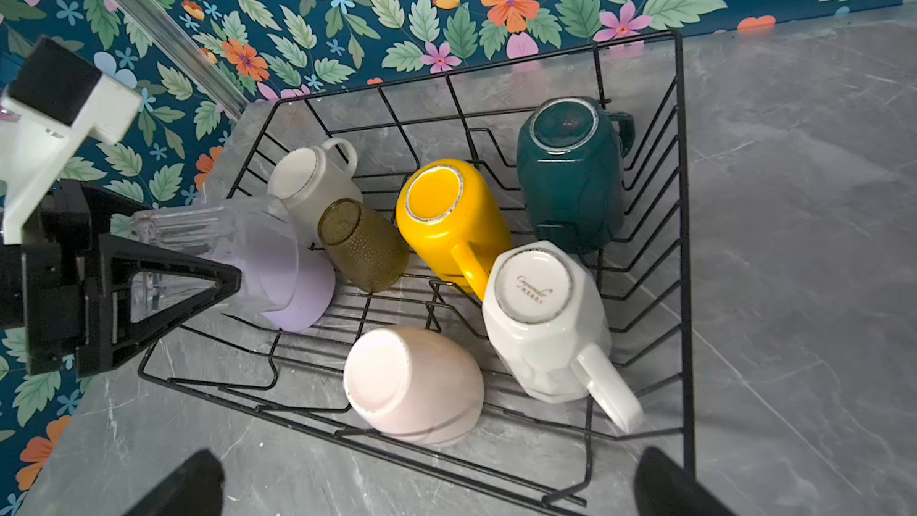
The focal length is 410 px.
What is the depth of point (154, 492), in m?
0.085
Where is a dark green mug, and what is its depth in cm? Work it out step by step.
Position in the image: (575, 147)
Edges: (517, 167), (621, 181)
Size in pixels = sqrt((621 - 517)**2 + (181 - 167)**2) = 105 px
True size ~ 7.6 cm
Depth = focal length * true size / size in pixels = 410 * 7.6 / 105 = 29.7 cm
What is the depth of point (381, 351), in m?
0.279
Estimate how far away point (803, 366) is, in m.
0.284
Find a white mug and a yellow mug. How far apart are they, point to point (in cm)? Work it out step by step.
White mug: pixel (542, 304), depth ~ 24.0 cm
Yellow mug: pixel (452, 224), depth ~ 31.2 cm
Gap in the image plane ~ 6.3 cm
Depth gap = 31.2 - 24.0 = 7.2 cm
Straight-line distance = sqrt(gap in the image plane**2 + depth gap**2) = sqrt(6.3**2 + 7.2**2) = 9.6 cm
